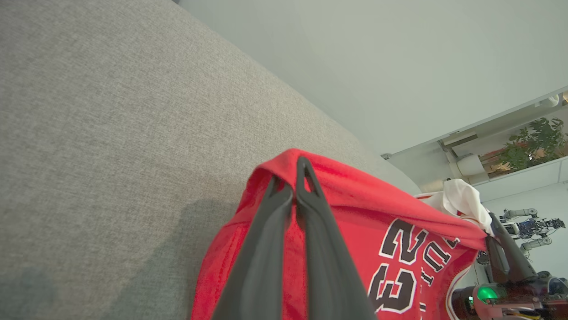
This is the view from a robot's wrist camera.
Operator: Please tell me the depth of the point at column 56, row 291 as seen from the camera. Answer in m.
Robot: 0.09 m
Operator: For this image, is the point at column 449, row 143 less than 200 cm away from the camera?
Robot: No
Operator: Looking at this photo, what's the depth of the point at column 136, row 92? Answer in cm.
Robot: 14 cm
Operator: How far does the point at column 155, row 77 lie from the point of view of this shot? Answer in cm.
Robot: 16 cm
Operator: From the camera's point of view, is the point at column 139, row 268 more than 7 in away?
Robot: No
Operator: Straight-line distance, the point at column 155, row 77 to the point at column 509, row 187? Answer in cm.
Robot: 357 cm
